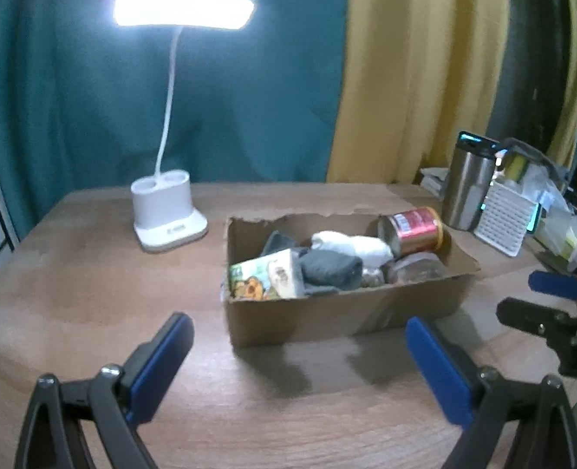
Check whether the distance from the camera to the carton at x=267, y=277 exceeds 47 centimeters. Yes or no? No.
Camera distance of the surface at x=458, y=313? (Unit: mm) 257 millimeters.
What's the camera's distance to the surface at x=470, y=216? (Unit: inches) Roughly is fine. 16 inches.
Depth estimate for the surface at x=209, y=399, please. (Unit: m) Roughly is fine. 0.17 meters.
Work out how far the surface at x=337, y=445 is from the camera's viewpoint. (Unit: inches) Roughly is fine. 6 inches.
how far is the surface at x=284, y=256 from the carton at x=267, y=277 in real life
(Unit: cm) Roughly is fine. 2 centimeters.
